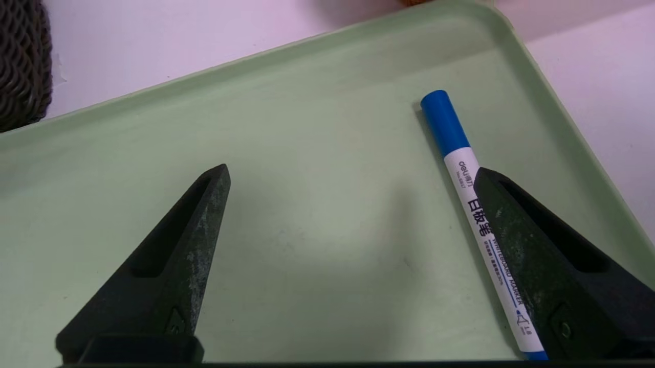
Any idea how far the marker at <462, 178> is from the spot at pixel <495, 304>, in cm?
6.5
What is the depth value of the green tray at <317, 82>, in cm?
22.0
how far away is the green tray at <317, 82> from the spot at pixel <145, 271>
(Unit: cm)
17.3
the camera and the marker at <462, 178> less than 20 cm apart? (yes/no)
Yes.
